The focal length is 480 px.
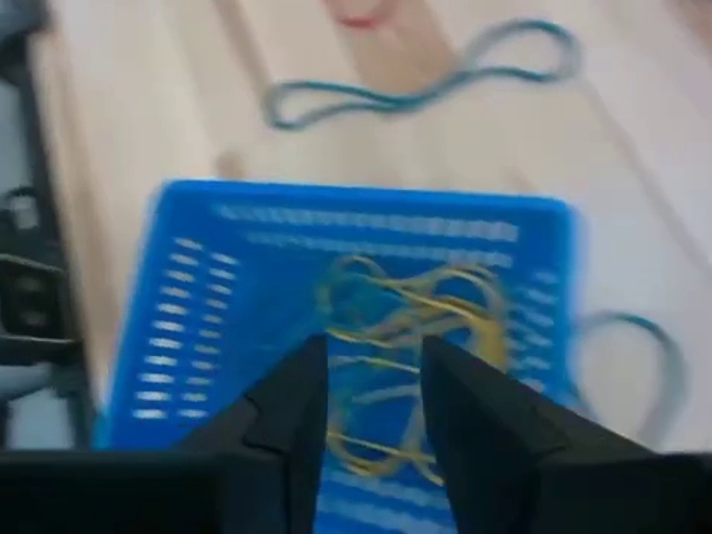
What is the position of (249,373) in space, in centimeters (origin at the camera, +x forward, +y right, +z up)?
(21.7, -4.9, -4.8)

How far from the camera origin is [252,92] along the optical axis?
259 millimetres

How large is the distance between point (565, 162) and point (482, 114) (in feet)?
0.141

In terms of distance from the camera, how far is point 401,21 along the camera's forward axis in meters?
0.248

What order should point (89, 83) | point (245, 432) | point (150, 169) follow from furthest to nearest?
point (89, 83)
point (150, 169)
point (245, 432)

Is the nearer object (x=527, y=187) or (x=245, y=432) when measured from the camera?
(x=245, y=432)

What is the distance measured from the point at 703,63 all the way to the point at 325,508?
0.242 meters

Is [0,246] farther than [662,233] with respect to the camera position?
Yes

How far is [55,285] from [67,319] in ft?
0.062

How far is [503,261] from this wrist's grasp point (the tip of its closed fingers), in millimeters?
92

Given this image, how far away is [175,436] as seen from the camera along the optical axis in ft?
0.644

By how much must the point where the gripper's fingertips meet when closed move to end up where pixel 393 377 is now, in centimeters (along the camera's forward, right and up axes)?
(9.1, 1.1, -2.6)

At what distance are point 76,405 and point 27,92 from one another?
0.209 meters

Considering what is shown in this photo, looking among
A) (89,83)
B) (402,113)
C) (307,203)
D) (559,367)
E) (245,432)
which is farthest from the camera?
(89,83)

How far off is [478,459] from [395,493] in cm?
12.7

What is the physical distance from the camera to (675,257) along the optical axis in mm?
193

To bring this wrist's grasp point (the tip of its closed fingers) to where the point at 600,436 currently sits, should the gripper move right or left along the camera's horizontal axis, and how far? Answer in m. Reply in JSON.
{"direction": "right", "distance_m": 0.027}

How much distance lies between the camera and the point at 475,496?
0.252 ft

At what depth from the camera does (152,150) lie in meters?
0.266

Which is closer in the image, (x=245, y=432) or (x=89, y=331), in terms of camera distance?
(x=245, y=432)

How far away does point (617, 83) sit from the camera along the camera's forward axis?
0.705 feet

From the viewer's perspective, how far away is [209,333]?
214mm

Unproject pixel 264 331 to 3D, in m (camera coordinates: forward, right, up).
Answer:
(0.220, -0.042, -0.030)

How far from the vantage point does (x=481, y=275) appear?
19.3 cm

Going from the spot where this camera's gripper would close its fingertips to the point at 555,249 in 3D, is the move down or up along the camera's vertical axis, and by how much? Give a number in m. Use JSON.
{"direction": "up", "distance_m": 0.025}

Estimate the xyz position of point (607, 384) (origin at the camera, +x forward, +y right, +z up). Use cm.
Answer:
(18.8, 9.6, -4.5)

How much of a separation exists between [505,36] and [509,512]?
0.225 meters
